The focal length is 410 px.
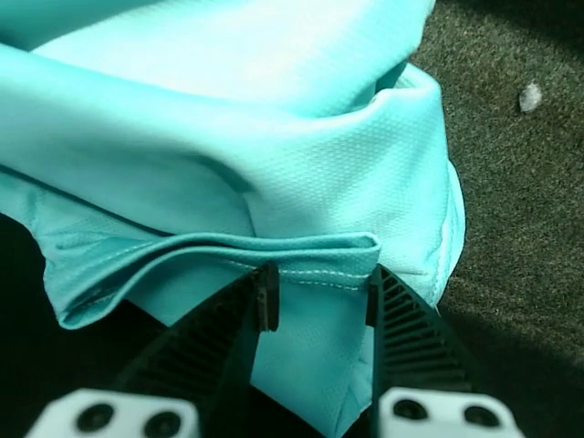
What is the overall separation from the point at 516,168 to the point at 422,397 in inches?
4.57

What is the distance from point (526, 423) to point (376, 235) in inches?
4.78

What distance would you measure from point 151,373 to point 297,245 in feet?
0.210

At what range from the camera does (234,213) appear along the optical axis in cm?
14.4

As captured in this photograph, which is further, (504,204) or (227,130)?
(504,204)

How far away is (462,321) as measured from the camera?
171mm

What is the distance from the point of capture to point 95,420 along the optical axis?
7.3cm

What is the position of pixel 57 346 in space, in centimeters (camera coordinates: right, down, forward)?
(-10.3, 5.9, 18.6)

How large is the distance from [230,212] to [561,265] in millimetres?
132

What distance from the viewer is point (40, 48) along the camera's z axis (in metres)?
0.155

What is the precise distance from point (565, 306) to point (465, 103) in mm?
92

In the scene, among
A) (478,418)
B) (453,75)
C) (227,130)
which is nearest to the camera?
(478,418)

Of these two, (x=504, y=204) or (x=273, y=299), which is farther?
(x=504, y=204)

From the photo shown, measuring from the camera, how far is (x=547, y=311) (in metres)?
0.169

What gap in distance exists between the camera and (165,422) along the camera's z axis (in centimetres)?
7.3

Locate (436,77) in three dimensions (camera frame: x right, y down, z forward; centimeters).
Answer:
(5.6, -5.1, 15.6)

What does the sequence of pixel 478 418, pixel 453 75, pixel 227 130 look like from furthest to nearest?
pixel 453 75 > pixel 227 130 > pixel 478 418

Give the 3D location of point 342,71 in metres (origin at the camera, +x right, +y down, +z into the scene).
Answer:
(0.017, -0.043, 0.126)

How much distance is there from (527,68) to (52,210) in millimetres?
183

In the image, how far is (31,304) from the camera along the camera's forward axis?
0.602 ft

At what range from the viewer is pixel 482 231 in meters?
0.165

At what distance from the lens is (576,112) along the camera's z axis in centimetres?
15.5

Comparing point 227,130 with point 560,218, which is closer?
point 227,130
